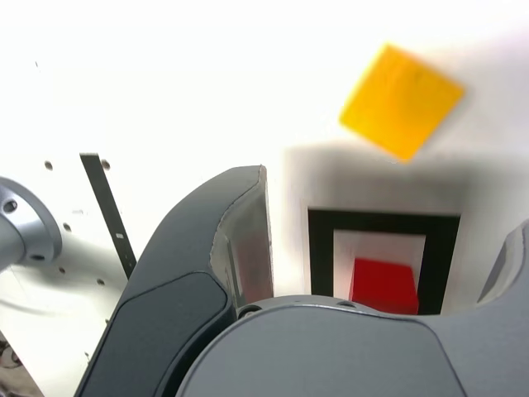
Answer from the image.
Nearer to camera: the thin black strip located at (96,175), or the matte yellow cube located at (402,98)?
The matte yellow cube
